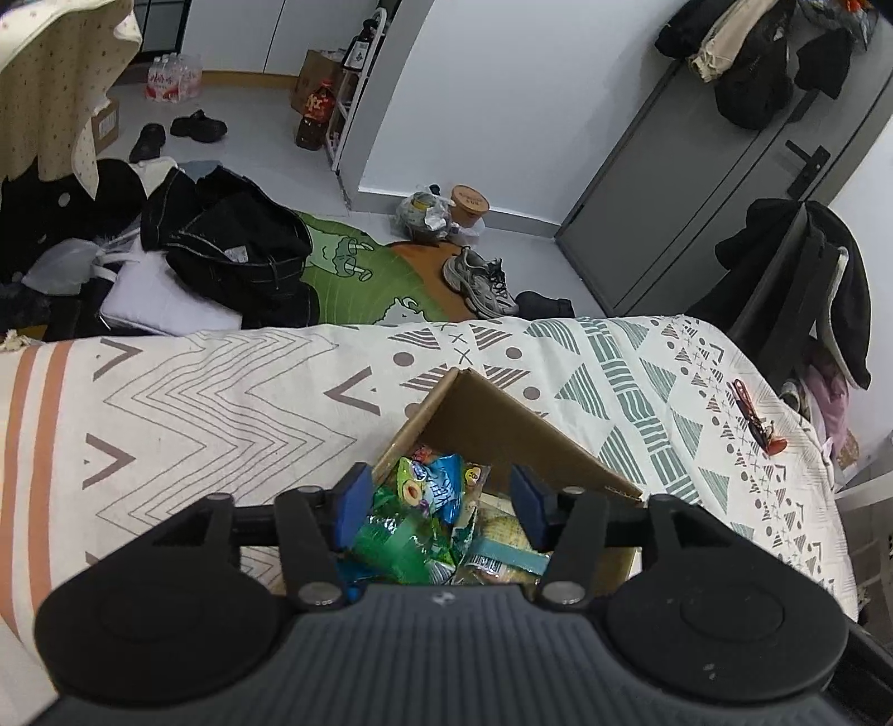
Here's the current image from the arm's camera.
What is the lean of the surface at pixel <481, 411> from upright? 6°
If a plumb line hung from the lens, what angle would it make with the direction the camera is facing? 43°
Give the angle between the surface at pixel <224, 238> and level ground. 8°
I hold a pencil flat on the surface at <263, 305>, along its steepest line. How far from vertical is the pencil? 23°
